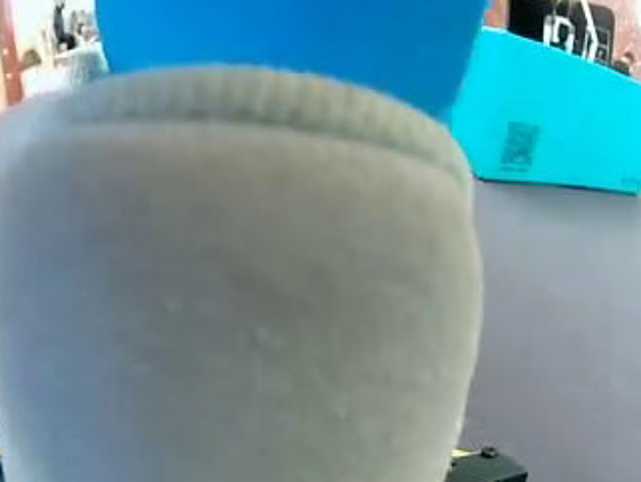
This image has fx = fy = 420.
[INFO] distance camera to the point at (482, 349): 18.6 cm.
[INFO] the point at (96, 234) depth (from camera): 3.6 cm.
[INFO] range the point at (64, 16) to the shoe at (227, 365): 483.8 cm.
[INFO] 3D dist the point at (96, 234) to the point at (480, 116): 39.4 cm.
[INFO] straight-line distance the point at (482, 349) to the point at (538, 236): 15.3 cm.
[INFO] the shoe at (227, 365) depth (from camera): 4.0 cm.
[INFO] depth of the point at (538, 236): 29.5 cm.
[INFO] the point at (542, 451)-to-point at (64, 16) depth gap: 322.2 cm.
